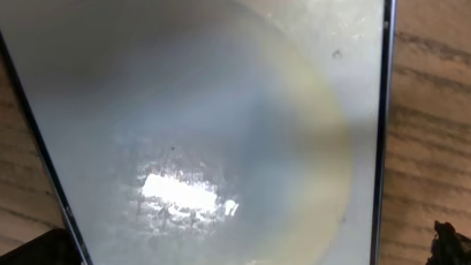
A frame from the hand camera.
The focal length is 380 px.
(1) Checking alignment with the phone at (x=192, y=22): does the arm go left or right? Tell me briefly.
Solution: Going by the photo, left.
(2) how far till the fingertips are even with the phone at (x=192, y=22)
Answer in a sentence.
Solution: It's 1.0 cm.
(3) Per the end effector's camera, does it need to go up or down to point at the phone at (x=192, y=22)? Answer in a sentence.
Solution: That's a move up.
